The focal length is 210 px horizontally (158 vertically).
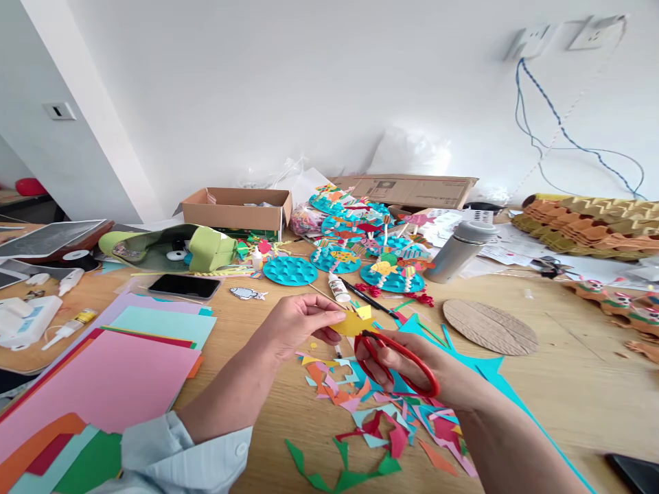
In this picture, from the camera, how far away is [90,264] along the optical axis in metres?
0.465

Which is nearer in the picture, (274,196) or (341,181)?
(274,196)

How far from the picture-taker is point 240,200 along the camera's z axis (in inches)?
30.08

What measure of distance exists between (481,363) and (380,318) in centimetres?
16.7

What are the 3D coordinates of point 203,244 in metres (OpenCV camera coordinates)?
(-0.242, -0.005, 0.369)

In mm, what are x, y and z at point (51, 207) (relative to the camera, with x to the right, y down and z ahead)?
(-1806, -352, 967)

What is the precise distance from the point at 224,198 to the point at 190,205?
0.185 m

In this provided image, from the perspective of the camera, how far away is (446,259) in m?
0.610

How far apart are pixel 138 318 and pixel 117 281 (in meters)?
0.199

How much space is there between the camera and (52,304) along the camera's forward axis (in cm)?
33.1

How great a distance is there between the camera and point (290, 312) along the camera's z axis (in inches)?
9.94

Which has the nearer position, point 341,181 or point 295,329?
point 295,329

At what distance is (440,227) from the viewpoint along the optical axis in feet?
3.059

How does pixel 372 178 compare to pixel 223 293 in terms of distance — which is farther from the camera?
pixel 372 178

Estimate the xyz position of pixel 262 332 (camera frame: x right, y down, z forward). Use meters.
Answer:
(-0.074, 0.127, 0.230)

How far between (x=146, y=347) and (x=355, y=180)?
1005mm

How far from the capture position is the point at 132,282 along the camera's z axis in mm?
446

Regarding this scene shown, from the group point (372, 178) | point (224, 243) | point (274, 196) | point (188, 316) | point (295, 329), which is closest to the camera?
point (295, 329)

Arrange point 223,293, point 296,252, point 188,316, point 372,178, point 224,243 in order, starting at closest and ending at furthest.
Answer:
point 188,316 < point 223,293 < point 224,243 < point 296,252 < point 372,178

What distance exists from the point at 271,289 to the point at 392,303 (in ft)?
0.922

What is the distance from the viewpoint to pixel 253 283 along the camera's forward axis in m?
0.530

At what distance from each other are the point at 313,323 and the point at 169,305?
15.06 inches

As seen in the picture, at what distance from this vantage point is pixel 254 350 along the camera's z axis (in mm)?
215
